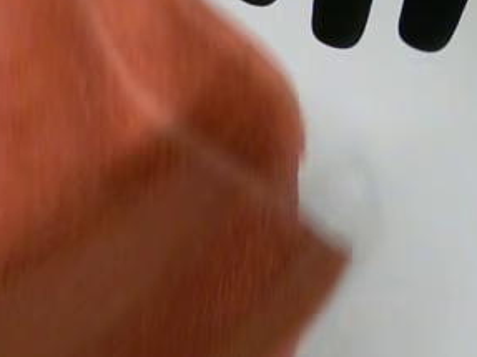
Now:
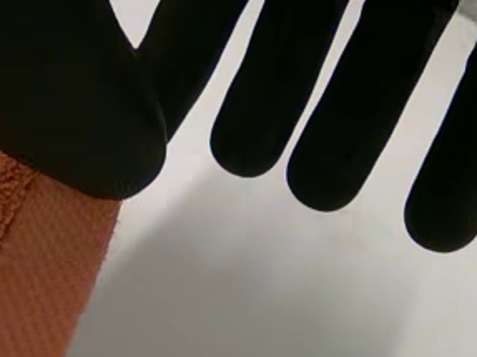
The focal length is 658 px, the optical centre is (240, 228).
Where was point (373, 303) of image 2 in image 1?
[384, 258]
